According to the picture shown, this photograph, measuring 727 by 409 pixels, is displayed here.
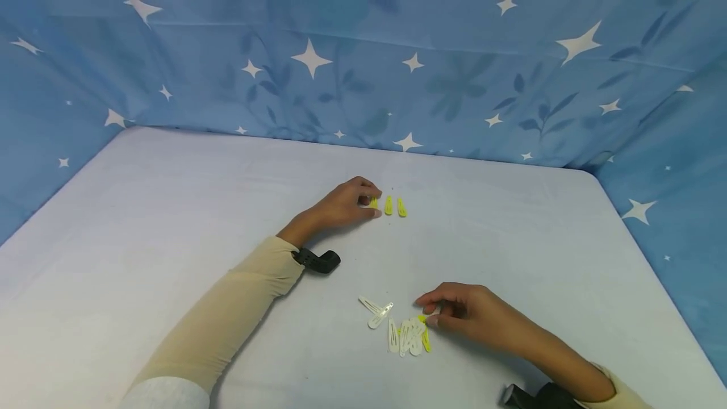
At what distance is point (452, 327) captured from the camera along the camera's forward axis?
12.74 inches

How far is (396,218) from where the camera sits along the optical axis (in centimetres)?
46.7

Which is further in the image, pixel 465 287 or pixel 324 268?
pixel 324 268

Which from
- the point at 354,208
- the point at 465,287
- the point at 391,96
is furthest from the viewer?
the point at 391,96

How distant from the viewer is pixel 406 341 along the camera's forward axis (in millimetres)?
345

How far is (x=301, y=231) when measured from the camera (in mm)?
371

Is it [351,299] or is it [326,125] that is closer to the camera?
[351,299]

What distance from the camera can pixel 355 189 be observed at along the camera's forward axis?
16.90 inches

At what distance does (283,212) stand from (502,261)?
0.373 m

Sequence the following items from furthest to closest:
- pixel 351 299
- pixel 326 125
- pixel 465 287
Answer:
pixel 326 125 > pixel 351 299 > pixel 465 287

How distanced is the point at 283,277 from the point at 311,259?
47 millimetres

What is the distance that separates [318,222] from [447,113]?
321mm

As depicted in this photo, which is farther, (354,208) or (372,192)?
(372,192)

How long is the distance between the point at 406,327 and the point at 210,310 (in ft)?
0.781

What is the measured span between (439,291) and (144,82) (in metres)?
0.622

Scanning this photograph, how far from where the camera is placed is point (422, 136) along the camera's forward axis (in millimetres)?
537

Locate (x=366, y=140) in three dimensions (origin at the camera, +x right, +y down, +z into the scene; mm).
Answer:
(16, -150, 559)

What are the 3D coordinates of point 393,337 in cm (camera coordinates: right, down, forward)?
(4.4, 19.2, 34.7)

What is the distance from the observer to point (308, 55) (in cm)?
41.6

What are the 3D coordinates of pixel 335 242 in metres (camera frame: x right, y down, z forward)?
(-0.038, 0.068, 0.426)

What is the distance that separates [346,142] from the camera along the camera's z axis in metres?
0.569

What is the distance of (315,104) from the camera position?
49.7cm

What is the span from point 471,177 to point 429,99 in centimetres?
19.4
